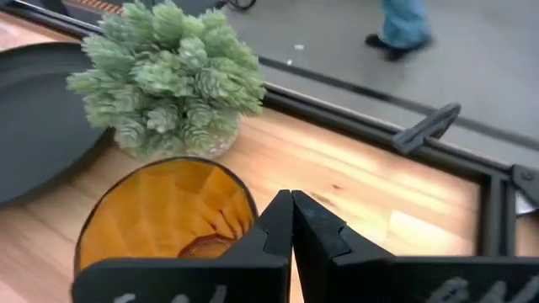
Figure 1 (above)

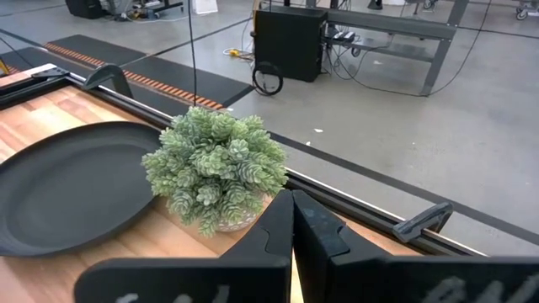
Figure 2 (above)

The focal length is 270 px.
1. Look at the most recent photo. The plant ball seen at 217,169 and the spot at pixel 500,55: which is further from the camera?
That's the spot at pixel 500,55.
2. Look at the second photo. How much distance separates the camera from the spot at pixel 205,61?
2.845 m.
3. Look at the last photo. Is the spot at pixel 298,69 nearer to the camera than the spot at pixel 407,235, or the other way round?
The spot at pixel 407,235 is closest.
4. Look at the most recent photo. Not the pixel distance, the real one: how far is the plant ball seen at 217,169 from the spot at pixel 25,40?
Somewhere around 4.506 m.
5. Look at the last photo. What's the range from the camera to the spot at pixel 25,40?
The depth is 3.355 m.
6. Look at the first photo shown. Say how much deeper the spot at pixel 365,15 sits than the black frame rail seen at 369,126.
Looks like 1.641 m.
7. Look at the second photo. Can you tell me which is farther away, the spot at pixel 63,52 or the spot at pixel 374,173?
Farther: the spot at pixel 63,52
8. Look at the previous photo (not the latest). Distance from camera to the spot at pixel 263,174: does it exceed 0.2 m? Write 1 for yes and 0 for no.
1
